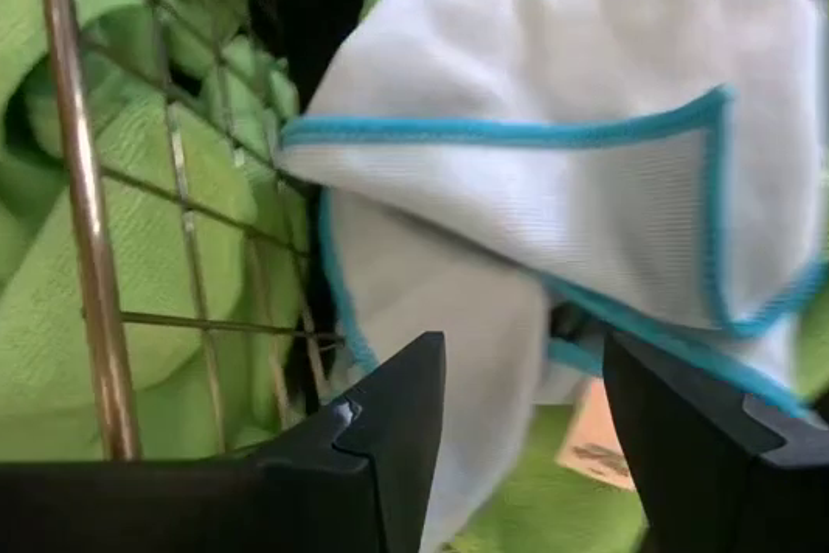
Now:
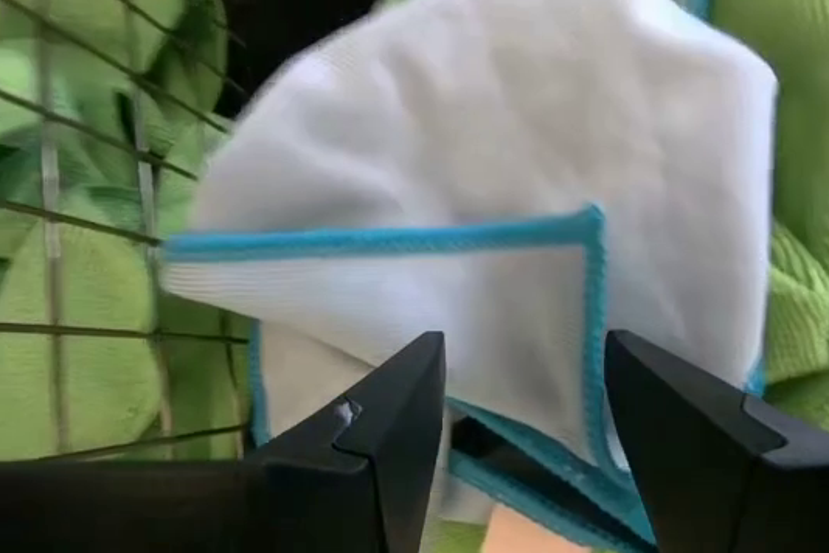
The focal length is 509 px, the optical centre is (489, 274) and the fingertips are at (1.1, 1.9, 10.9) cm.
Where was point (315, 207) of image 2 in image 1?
[434, 98]
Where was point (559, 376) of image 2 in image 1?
[663, 263]
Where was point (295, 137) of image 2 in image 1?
[420, 32]
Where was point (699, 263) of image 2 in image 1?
[771, 163]
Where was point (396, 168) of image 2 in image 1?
[507, 71]
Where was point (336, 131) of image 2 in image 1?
[458, 31]
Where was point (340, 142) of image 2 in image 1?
[461, 42]
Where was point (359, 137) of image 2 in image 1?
[478, 39]
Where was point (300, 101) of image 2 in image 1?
[431, 6]
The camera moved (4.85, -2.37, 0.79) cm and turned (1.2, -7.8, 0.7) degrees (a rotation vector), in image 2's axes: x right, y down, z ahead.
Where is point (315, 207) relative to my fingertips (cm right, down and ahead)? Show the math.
Match in image 1: (434, 98)
Lens distortion: small
With the camera's turn undone = (434, 98) rotated by (-1.2, 7.8, -0.7) degrees = (502, 111)
Disparity in x = 502 - 315 = 187 px
Pixels from centre = 502 - 489 = 13 px
Depth = (focal length * move right - pixels from centre * move ahead) / disparity = (509 * 4.85 - 13 * 0.79) / 187 = (2468.65 - 10.27) / 187 = 2458.38 / 187 = 13.1 cm
Right of the camera = (x - centre x) * depth / focal length = (315 - 489) * 13.1 / 509 = -4.5 cm
Down from the camera = (y - centre y) * depth / focal length = (207 - 274) * 13.1 / 509 = -1.7 cm
From the fingertips = (right, down, depth) - fingertips = (-4.5, -1.7, 13.1) - (1.1, 1.9, 10.9) = (-5.6, -3.6, 2.2) cm
Would closing now pinch that exact spot? no
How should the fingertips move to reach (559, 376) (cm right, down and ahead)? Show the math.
Match in image 1: (663, 263)
Lens distortion: small
With the camera's turn undone = (663, 263) rotated by (-1.2, 7.8, -0.7) degrees = (745, 271)
Disparity in x = 745 - 559 = 186 px
Pixels from centre = 745 - 489 = 256 px
Depth = (focal length * move right - pixels from centre * move ahead) / disparity = (509 * 4.85 - 256 * 0.79) / 186 = (2468.65 - 202.24) / 186 = 2266.41 / 186 = 12.2 cm
Right of the camera = (x - centre x) * depth / focal length = (559 - 489) * 12.2 / 509 = 1.7 cm
Down from the camera = (y - centre y) * depth / focal length = (376 - 274) * 12.2 / 509 = 2.4 cm
From the fingertips = (right, down, depth) - fingertips = (1.7, 2.4, 12.2) - (1.1, 1.9, 10.9) = (0.6, 0.5, 1.3) cm
Would closing now pinch that exact spot? maybe
